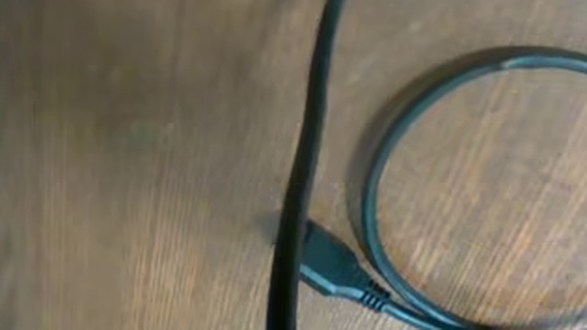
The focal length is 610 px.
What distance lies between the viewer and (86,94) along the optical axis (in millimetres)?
241

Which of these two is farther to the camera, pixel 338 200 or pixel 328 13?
pixel 338 200

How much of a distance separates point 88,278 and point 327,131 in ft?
0.505

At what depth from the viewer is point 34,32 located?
0.763 ft

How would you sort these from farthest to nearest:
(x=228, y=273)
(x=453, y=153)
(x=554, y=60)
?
(x=228, y=273), (x=453, y=153), (x=554, y=60)

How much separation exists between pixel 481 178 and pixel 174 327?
0.170 m

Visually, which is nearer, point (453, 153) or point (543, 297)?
point (453, 153)

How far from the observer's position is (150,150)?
0.248m

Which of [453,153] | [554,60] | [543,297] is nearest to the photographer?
[554,60]

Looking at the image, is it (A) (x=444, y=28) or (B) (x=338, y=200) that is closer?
(A) (x=444, y=28)

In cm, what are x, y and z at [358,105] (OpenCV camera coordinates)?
(2.3, -2.1, 21.4)

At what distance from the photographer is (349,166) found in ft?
0.747

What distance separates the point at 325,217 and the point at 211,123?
58mm

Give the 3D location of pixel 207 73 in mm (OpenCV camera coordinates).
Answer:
(-32, -34, 223)

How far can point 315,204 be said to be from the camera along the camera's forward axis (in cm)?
24.0

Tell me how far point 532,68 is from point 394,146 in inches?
2.06

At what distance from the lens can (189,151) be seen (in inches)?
9.57

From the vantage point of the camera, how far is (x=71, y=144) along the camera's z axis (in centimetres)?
25.7

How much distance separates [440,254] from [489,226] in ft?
0.073

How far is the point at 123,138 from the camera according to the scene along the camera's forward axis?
24.8 cm

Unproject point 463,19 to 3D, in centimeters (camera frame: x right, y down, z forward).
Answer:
(5.3, -4.5, 19.0)

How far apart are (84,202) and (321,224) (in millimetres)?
110

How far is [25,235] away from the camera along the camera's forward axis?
0.295m
